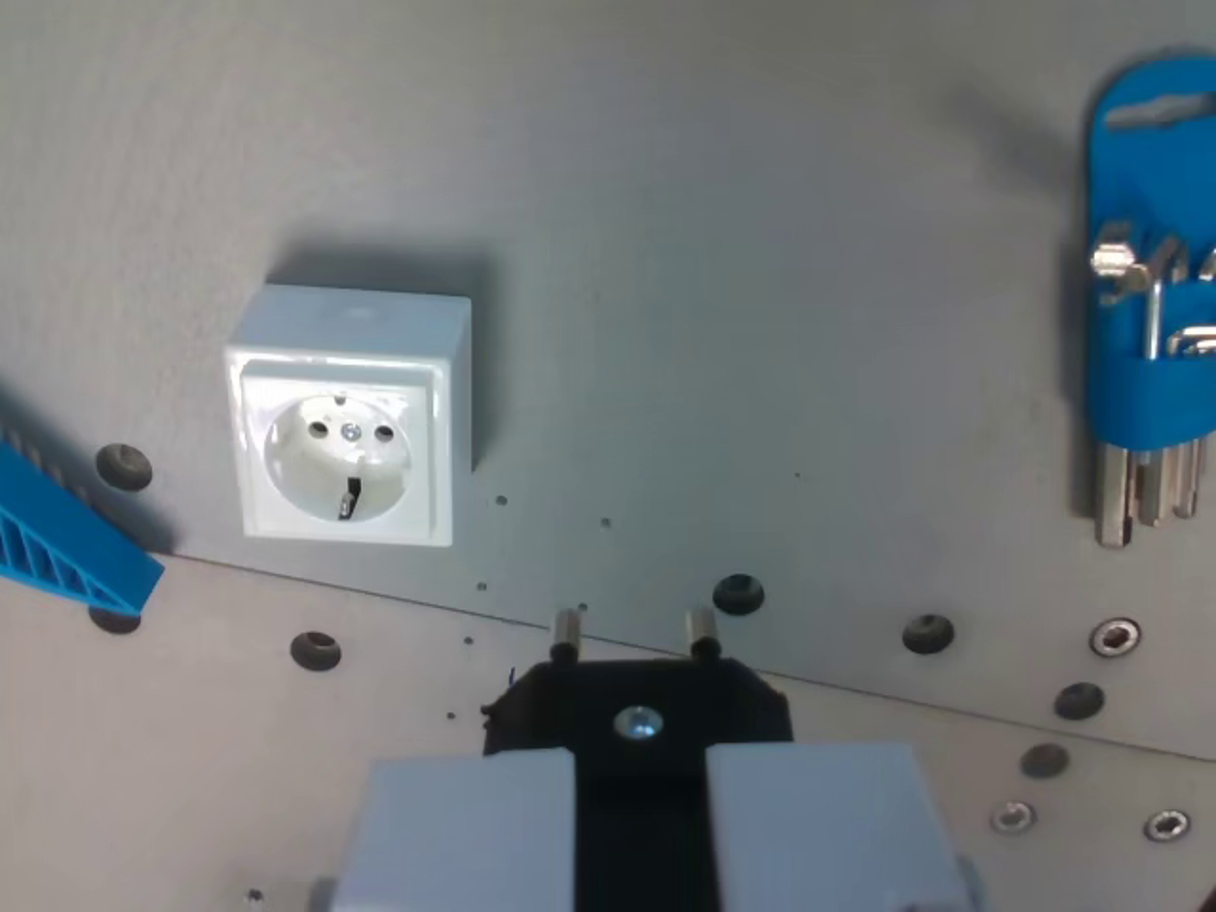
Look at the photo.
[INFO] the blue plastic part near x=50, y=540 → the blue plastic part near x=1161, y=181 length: 347 mm
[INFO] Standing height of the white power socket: 50 mm
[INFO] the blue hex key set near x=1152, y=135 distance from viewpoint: 327 mm
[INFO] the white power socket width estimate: 67 mm
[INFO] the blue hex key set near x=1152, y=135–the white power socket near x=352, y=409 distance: 239 mm
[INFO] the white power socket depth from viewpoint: 326 mm
